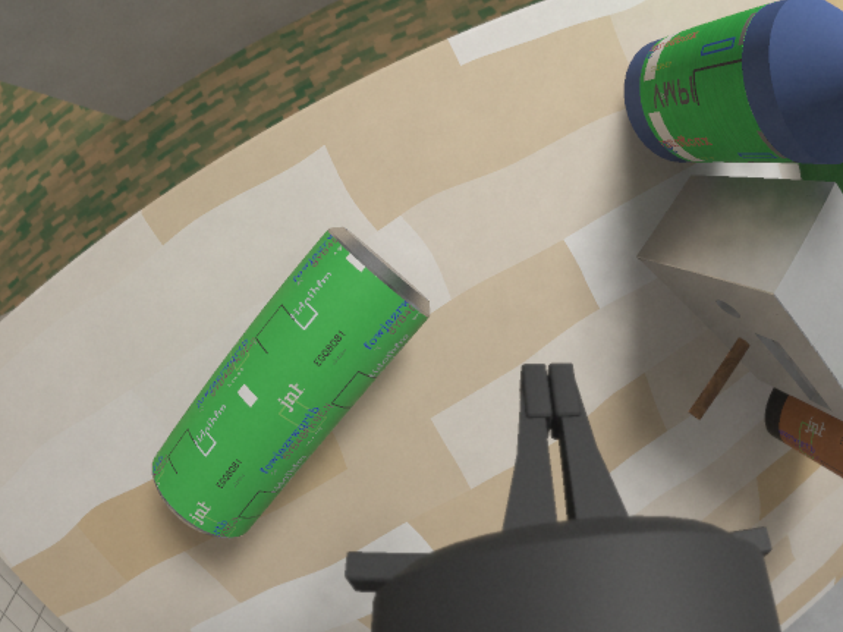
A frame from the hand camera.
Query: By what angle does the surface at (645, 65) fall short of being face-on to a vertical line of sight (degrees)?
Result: 89
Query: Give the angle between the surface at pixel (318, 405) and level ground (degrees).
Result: 23
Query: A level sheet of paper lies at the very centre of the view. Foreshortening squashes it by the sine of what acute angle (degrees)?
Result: 73
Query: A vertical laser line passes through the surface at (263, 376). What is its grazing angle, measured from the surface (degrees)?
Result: 61
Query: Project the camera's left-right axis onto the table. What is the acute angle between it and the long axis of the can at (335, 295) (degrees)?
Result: 48
